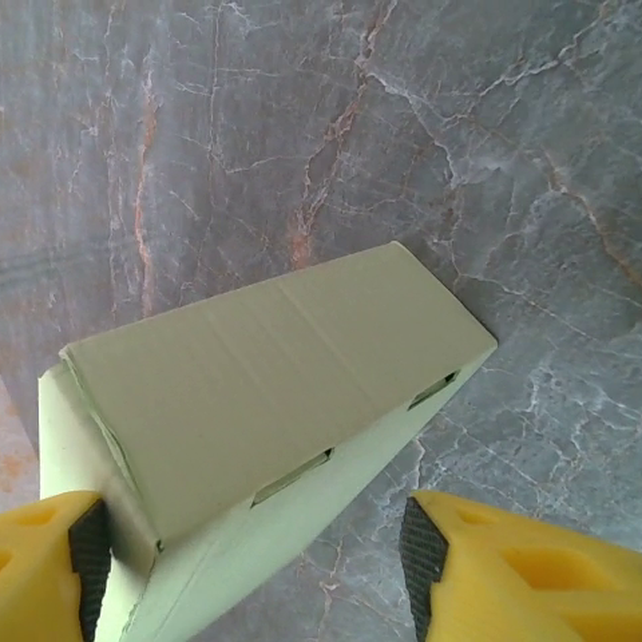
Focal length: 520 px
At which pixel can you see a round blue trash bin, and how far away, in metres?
Round blue trash bin not visible.
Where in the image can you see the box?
<264, 388>
